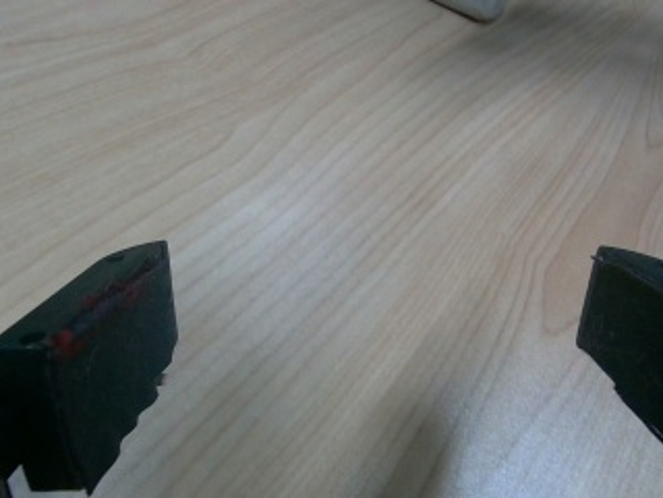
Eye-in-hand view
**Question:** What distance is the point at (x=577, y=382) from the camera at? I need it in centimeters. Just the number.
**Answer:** 13.0

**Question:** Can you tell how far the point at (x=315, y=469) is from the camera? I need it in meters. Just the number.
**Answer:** 0.106

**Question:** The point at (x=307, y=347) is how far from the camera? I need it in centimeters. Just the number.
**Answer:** 12.4

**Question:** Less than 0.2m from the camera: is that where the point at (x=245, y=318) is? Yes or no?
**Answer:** Yes.

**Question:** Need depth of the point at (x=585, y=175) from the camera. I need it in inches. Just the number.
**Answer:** 7.4

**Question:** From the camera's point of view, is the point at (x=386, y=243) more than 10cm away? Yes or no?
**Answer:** Yes.

